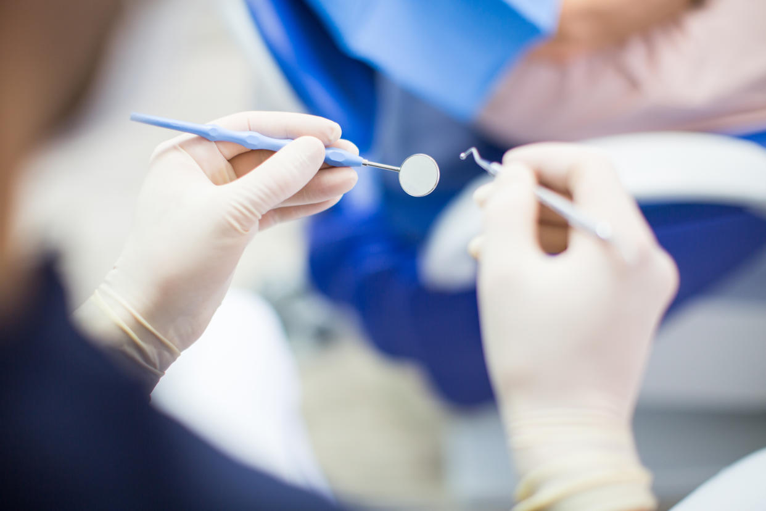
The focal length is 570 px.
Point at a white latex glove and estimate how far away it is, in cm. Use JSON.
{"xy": [206, 229], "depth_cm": 29.2}
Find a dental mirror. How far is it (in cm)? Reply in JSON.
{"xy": [414, 174], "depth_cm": 30.1}
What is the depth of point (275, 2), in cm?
39.1
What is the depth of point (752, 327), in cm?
40.5
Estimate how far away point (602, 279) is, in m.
0.257
